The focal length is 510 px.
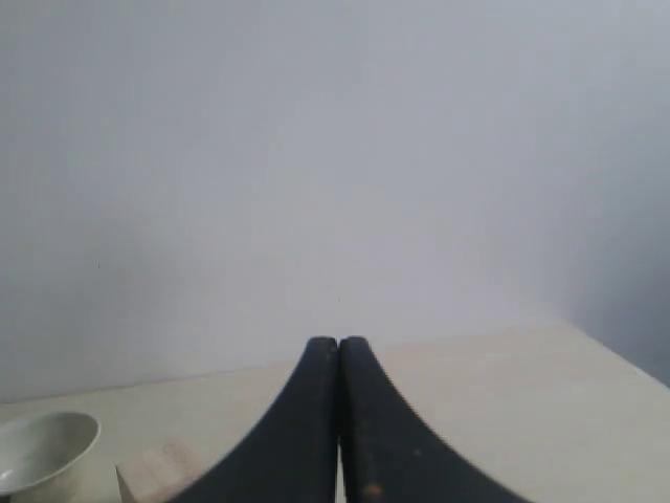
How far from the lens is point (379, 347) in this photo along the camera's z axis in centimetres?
72.3

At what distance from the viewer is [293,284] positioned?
2.257 ft

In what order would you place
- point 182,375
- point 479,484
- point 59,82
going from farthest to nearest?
1. point 182,375
2. point 59,82
3. point 479,484

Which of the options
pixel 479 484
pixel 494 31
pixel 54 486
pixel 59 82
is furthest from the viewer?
pixel 494 31

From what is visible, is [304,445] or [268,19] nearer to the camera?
[304,445]

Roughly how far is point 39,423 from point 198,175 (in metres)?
0.31

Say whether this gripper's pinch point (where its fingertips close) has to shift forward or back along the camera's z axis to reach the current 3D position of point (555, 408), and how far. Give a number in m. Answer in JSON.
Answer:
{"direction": "forward", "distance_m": 0.431}

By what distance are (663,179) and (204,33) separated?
62.6 centimetres

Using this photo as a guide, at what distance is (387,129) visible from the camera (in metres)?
0.65

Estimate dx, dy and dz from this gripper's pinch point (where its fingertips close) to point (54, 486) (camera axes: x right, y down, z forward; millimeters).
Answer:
(-238, 184, 323)

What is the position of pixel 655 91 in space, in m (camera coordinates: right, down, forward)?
(0.418, -0.180, 0.675)

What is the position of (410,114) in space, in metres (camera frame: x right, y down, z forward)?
(0.097, -0.145, 0.646)

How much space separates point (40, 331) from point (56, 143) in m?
0.24

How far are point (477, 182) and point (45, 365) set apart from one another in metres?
0.61

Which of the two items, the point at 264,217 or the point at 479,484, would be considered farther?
the point at 264,217

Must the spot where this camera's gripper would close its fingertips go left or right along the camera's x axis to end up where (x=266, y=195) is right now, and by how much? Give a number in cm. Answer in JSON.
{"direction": "left", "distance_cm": 8.6}

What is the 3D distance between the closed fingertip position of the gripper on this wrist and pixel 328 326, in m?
0.60

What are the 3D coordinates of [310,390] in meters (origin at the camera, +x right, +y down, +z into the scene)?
(-0.004, 0.028, 0.090)

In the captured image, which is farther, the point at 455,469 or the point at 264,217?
the point at 264,217

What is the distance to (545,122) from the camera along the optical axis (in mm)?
669

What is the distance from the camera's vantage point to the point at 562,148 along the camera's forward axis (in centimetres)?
68.1

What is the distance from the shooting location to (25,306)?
65.3 cm

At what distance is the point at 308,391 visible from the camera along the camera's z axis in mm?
90

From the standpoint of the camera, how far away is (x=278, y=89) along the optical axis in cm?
61.8

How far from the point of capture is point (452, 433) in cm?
52.5

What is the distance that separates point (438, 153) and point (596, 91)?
21.6 cm

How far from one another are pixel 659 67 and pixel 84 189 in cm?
73.5
